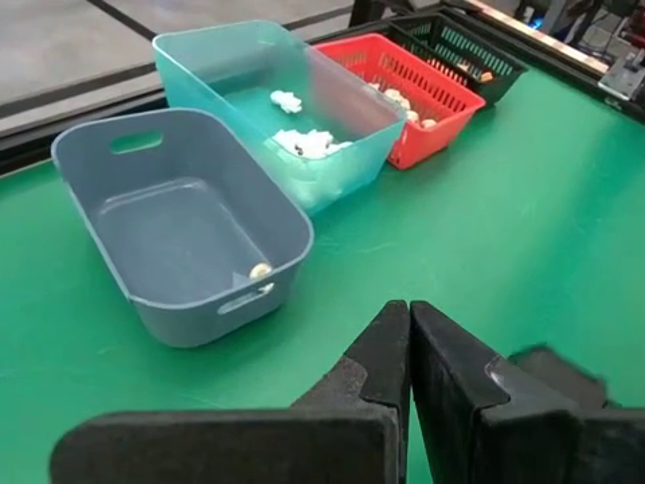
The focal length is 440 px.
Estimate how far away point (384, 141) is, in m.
0.348
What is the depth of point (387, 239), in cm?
35.1
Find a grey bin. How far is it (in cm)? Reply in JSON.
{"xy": [190, 214], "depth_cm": 30.9}
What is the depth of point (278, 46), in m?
0.413
